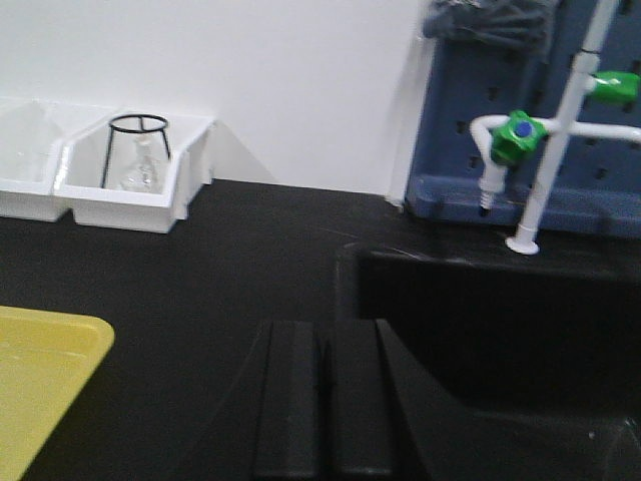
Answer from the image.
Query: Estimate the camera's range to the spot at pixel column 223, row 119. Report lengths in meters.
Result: 0.832 meters.
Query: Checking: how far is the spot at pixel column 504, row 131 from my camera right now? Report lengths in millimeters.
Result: 469 millimeters.
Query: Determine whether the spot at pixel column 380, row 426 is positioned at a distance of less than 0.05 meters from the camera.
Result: No.
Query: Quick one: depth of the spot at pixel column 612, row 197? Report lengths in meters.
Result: 0.803 meters.
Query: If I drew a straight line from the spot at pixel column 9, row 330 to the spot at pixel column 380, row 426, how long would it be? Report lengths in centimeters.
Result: 49.5 centimeters.
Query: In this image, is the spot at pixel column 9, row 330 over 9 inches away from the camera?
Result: Yes.
